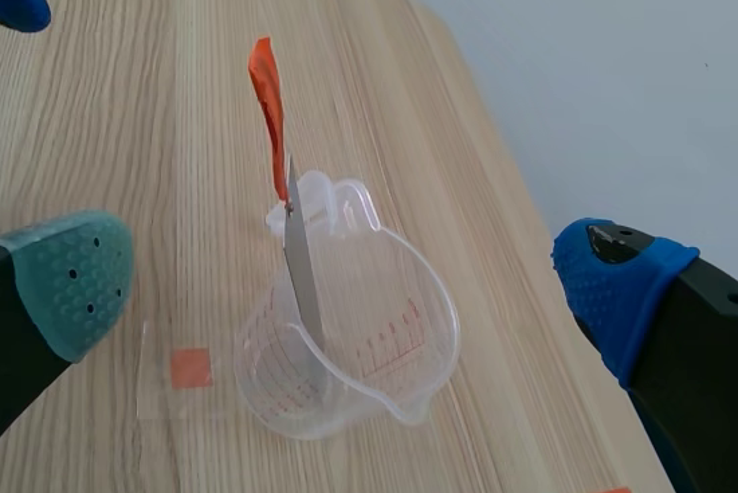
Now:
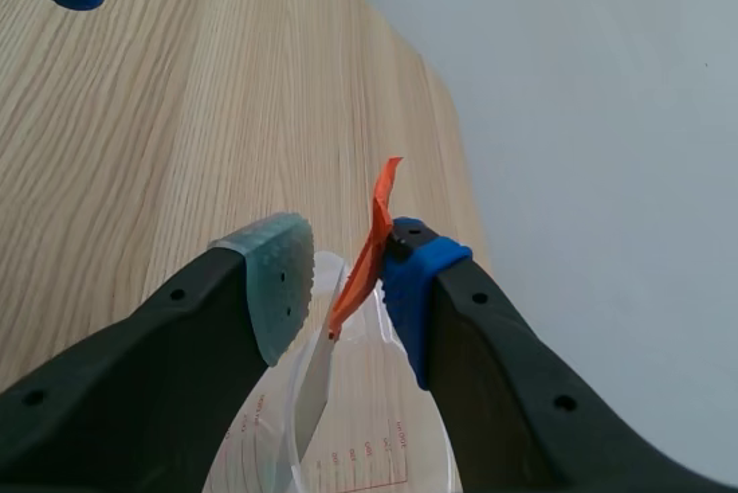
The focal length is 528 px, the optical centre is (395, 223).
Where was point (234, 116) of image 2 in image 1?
[225, 92]
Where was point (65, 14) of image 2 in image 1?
[56, 44]
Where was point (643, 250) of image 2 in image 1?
[685, 119]
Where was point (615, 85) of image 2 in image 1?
out of view
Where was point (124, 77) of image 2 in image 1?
[119, 83]
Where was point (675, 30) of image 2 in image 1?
out of view
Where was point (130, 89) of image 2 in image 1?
[127, 91]
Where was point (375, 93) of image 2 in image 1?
[361, 40]
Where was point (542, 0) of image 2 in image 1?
out of view
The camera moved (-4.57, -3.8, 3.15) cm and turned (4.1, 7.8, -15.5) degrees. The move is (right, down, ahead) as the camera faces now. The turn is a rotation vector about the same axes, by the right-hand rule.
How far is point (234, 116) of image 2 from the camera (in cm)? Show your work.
Same point in image 1: (225, 92)
Lens distortion: small
With the camera's turn undone = (225, 92) rotated by (-4.1, -7.8, 15.5) degrees = (185, 74)
Parallax in x = 185 - 234 = -49 px
Pixels from centre = 185 - 395 = -210 px
Depth = (focal length * move right - pixels from centre * move ahead) / parallax = (528 * (-4.57) - (-210) * 3.15) / (-49) = (-2412.96 - (-661.5)) / (-49) = -1751.46 / (-49) = 35.7 cm
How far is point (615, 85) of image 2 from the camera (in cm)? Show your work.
Same point in image 1: out of view, so can't triangulate
Estimated depth ≈ 87.7 cm
